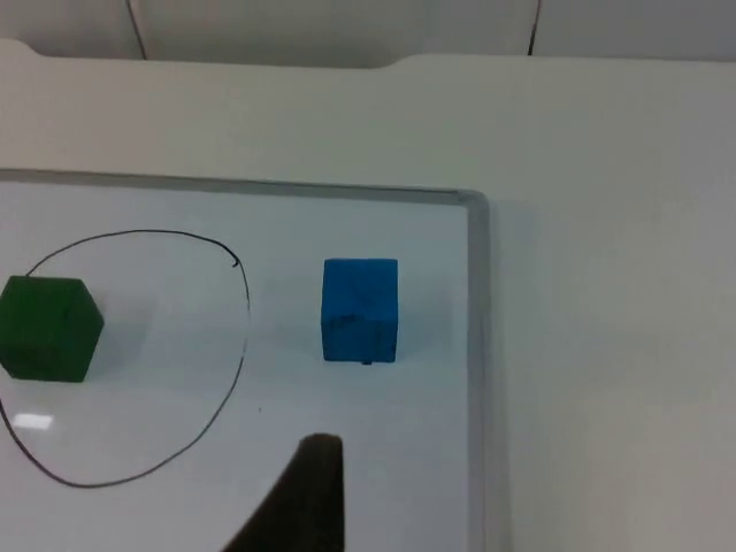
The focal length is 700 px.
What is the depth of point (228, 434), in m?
0.446
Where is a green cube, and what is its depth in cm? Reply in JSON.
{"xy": [45, 328], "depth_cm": 43.7}
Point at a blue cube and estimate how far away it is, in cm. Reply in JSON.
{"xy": [360, 309], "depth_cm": 43.9}
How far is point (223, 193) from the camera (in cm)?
57.8
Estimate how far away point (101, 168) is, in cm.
60.4
